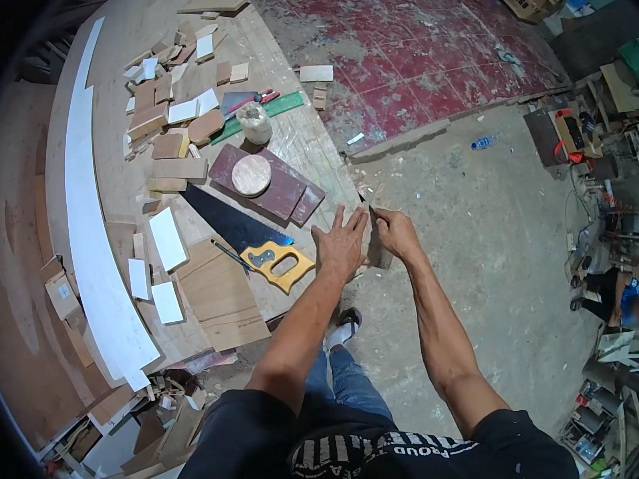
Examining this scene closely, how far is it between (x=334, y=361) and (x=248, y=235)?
735 mm

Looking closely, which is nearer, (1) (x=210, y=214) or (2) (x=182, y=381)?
(1) (x=210, y=214)

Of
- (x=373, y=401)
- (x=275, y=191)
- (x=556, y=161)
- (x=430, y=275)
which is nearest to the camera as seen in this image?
(x=430, y=275)

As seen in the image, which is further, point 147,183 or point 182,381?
point 182,381

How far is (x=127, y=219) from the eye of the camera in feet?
1.773

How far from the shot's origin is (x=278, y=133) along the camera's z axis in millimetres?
566

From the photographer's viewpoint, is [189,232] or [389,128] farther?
[389,128]

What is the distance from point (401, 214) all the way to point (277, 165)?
0.963 feet

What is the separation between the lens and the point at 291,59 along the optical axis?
115.2 centimetres

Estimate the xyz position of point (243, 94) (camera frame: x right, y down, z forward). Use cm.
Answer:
(-21.4, -38.7, 55.7)

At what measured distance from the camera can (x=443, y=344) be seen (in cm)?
32.6

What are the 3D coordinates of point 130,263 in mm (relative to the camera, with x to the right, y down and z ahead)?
(-521, 60, 524)

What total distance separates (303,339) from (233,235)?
0.346 metres

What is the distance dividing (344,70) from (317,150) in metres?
0.949

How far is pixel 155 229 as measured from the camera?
53.7 centimetres

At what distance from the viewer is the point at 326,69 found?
111.8 centimetres

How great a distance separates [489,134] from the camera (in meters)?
1.271

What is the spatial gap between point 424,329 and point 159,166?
2.372 feet

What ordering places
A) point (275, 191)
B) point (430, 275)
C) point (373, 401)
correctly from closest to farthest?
point (430, 275)
point (275, 191)
point (373, 401)

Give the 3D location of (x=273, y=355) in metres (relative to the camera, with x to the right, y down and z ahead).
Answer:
(-0.058, 0.139, 0.270)

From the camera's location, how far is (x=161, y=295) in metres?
0.533

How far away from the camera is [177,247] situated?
0.537 meters

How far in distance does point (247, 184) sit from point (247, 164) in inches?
1.86
